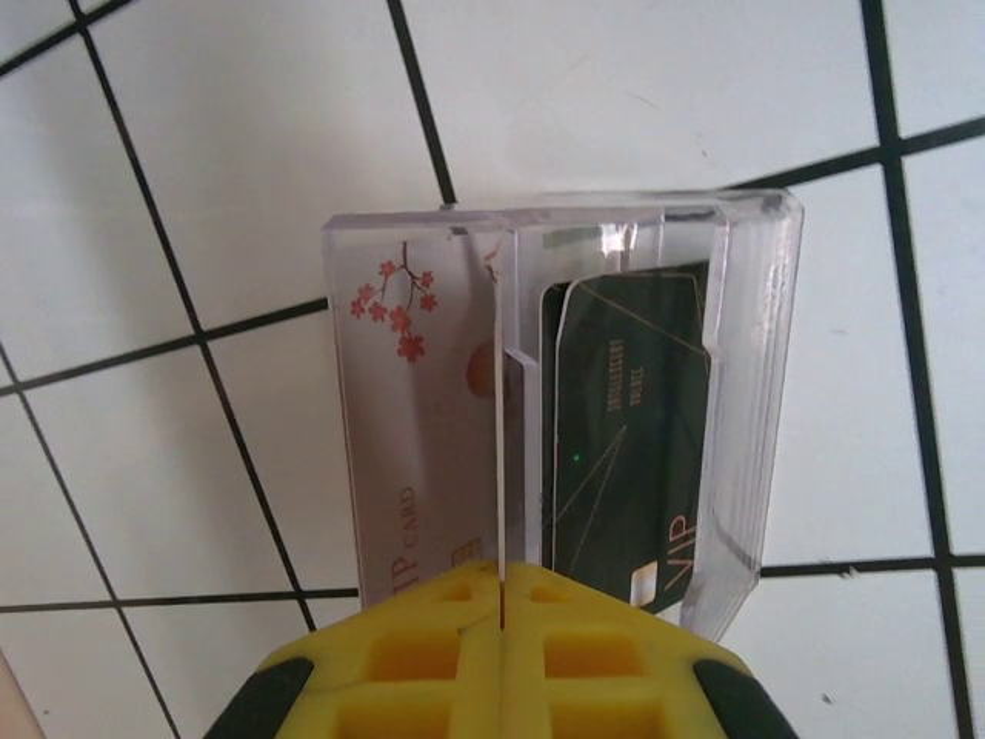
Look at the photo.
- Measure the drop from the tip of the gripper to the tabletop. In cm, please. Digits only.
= 8.1
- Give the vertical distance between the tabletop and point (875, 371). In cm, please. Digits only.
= 0.0
